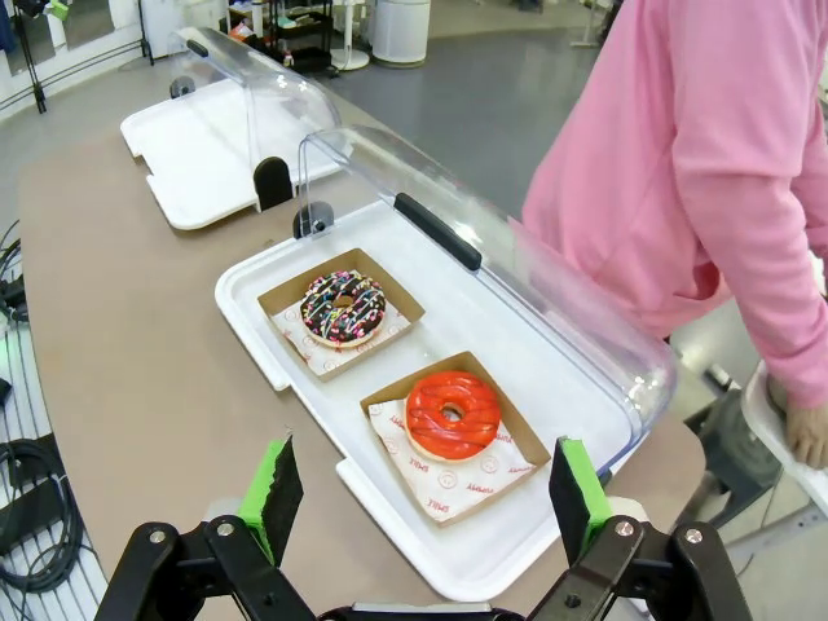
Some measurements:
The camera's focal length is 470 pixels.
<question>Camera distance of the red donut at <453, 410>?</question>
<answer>Roughly 44.6 cm</answer>
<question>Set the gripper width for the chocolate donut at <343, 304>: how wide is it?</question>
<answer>Roughly 9.2 cm</answer>
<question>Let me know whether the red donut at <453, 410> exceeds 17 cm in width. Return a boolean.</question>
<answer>False</answer>
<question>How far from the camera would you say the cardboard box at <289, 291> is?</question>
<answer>Roughly 52.4 cm</answer>
